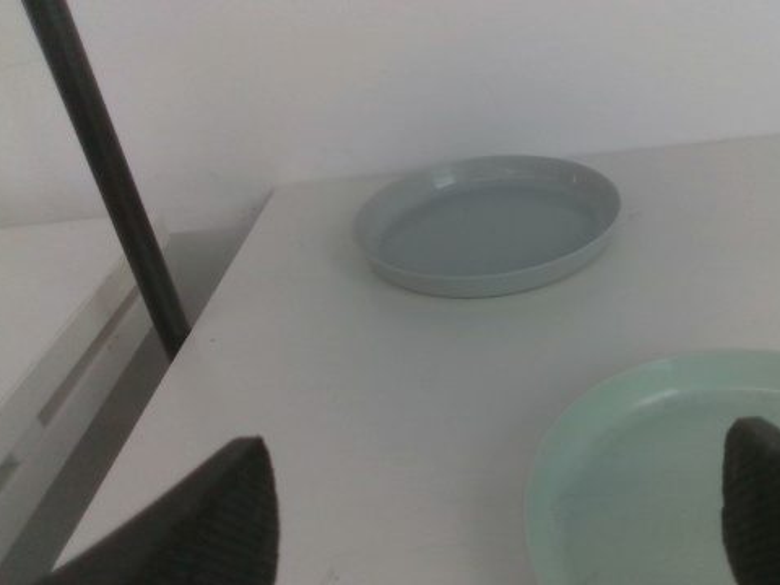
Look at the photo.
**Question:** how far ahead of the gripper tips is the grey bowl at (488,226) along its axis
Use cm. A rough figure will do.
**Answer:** 42 cm along the approach axis.

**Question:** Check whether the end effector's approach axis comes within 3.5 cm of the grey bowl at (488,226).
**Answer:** Nope

